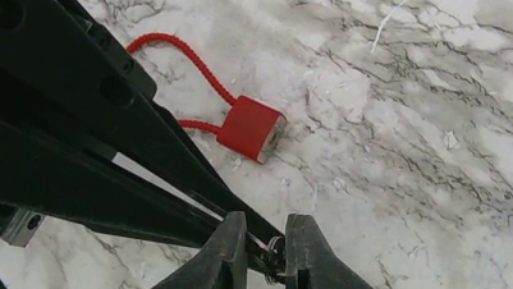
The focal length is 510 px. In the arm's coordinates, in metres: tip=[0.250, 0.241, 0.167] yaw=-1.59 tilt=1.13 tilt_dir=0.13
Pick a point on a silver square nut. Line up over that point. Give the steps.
Silver square nut: at (275, 252)
Going straight down, the gripper lands at: (354, 246)
Error right in the picture ≈ -0.004 m
Error up in the picture ≈ -0.008 m
Picture right, in the arm's axes = (cos(yaw), sin(yaw)) = (cos(-1.59), sin(-1.59)) = (-0.019, -1.000)
Picture up, in the arm's axes = (-sin(yaw), cos(yaw)) = (1.000, -0.019)
Move = error right × picture right + error up × picture up = -0.004 × (-0.019, -1.000) + (-0.008) × (1.000, -0.019) = (-0.008, 0.004) m
Goal = tip + move = (0.250, 0.241) + (-0.008, 0.004) = (0.242, 0.245) m
Length of the move = √((-0.008)² + 0.004²) = 0.009 m
Lined up to begin with (within 0.02 m)? 0.009 < 0.02, so yes
